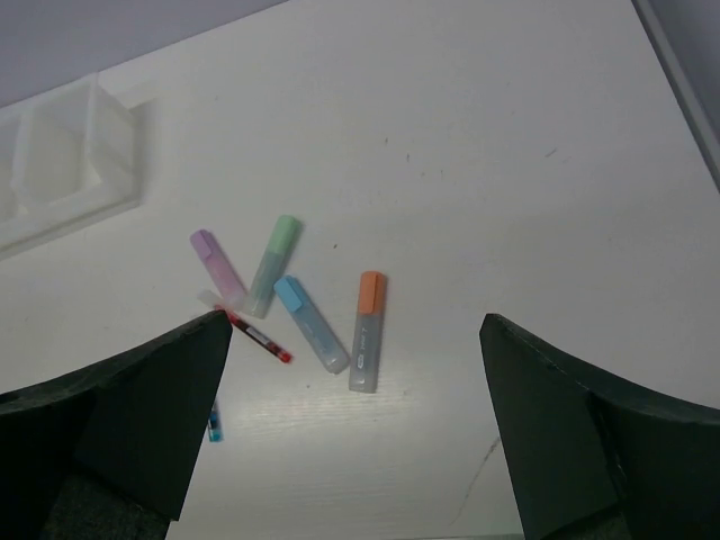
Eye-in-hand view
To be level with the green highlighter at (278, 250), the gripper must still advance 24.5 cm.
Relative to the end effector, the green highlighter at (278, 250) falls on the left.
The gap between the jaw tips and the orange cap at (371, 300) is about 27.9 cm.
